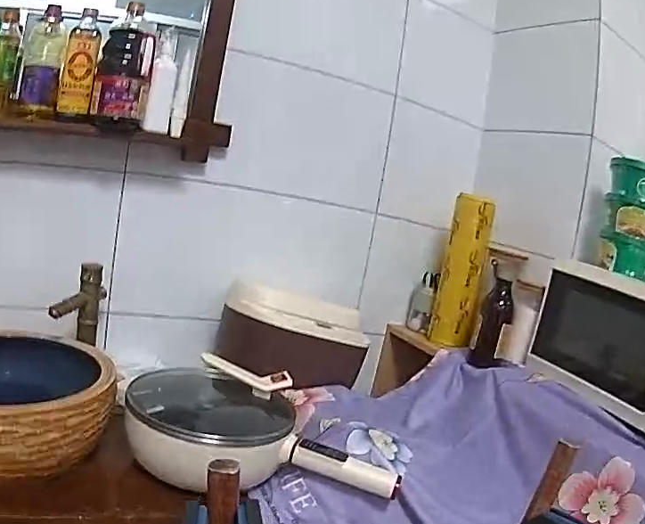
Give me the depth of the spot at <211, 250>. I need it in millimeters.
1173
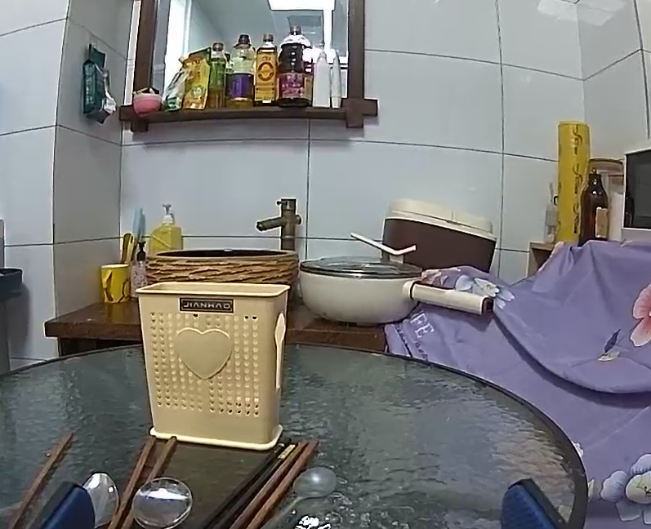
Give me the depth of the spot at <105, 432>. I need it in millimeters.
488
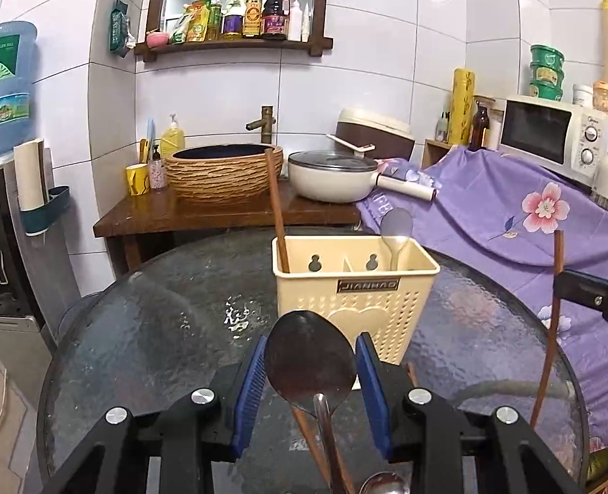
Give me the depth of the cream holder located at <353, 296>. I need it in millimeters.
240
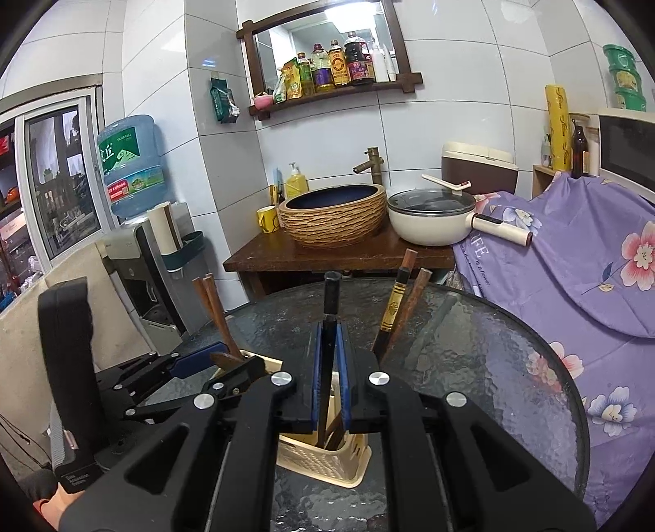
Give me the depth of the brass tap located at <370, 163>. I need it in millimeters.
936
